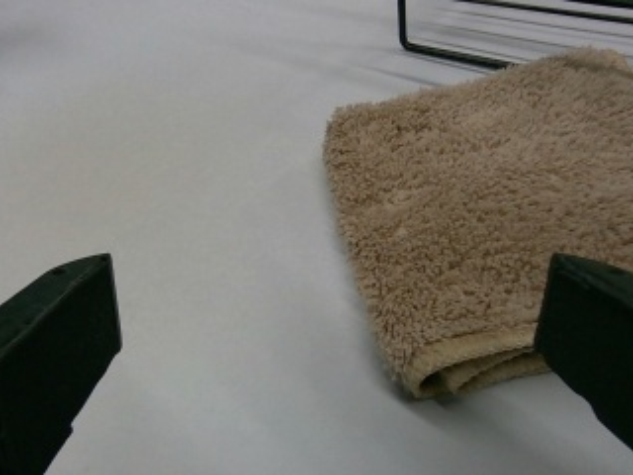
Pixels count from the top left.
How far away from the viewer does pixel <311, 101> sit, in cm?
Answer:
24.1 centimeters
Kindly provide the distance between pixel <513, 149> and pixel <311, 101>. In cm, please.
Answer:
11.3 centimeters
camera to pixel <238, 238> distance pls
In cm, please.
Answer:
18.6 centimeters
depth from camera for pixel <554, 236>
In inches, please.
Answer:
5.7 inches
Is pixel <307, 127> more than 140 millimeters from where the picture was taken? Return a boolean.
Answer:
true
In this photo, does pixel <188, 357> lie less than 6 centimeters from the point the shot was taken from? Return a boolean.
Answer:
false
